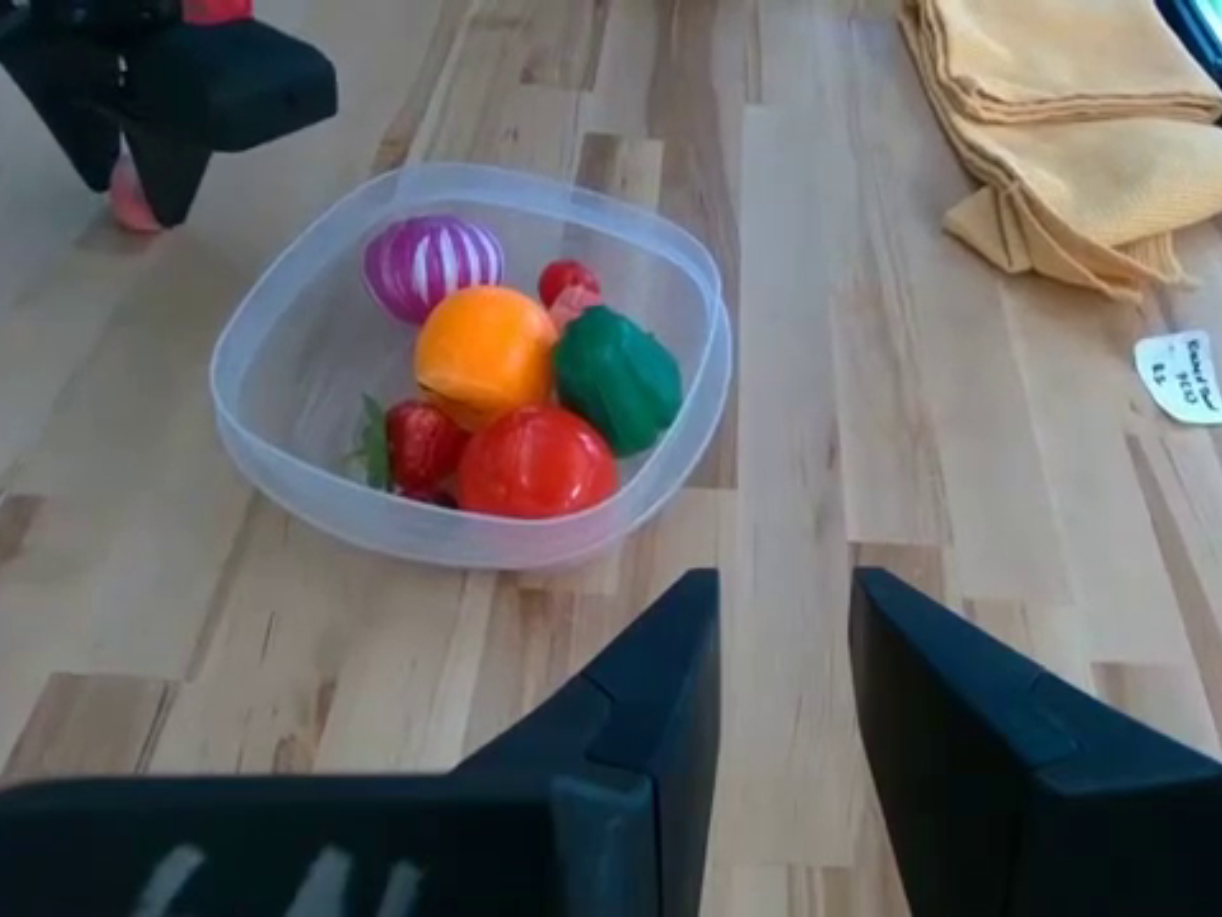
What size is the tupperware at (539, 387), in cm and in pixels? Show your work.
True size ≈ 19.5 cm
Opposite edges: (243, 300), (712, 438)
Size in pixels = √((712 − 243)² + (438 − 300)²) = 489 px
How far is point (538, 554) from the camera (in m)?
0.27
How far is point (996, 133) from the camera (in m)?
0.49
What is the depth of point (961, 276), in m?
0.42
